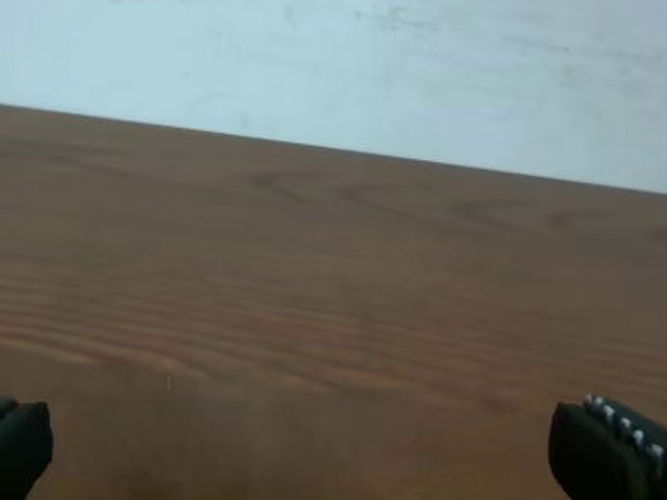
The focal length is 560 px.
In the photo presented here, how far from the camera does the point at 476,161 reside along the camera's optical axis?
0.636 meters

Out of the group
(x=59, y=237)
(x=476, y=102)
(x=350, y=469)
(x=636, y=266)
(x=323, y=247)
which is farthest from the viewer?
(x=476, y=102)

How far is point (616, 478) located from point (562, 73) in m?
0.578

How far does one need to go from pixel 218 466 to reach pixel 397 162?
1.353 ft

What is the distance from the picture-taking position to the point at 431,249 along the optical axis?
0.474 metres

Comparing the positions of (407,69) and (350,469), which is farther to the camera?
(407,69)

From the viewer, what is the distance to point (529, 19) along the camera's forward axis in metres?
0.555

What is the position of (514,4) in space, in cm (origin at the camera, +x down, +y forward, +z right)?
(-24.0, 54.6, 17.6)

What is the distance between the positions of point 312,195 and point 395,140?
15.2 centimetres

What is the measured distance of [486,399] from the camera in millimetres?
342

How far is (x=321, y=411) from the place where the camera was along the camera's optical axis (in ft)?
1.023

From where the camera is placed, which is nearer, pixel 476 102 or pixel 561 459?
pixel 561 459

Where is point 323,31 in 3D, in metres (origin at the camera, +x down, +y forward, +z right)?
(-0.218, 0.552, -0.011)

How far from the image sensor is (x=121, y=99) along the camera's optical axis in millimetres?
580

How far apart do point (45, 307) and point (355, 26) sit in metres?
0.390

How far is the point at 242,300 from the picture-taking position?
1.237 ft

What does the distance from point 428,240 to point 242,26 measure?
28.1 cm

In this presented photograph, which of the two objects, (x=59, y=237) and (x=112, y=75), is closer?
(x=59, y=237)

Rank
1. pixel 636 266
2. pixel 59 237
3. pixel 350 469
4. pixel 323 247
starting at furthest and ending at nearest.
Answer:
pixel 636 266 → pixel 323 247 → pixel 59 237 → pixel 350 469

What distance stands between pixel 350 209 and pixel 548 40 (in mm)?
273

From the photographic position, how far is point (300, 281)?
1.334 ft

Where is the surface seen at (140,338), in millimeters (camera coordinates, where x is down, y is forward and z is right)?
(53, 332, -116)

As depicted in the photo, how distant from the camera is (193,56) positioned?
55.8 cm
